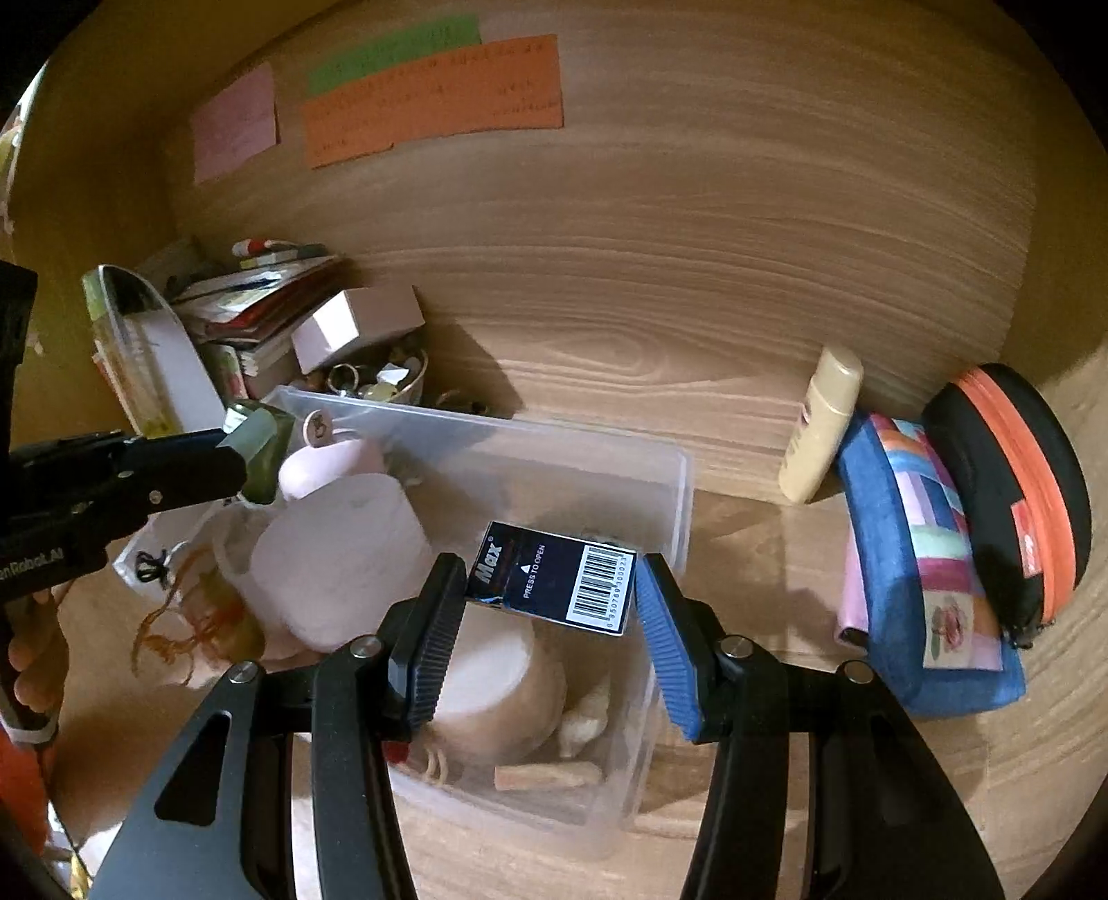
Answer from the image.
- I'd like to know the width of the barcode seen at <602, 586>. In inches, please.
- The span of the barcode seen at <602, 586> from edge to edge is 0.6 in.
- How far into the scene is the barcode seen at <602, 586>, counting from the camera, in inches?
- The distance between the lens and the barcode seen at <602, 586> is 4.6 in.
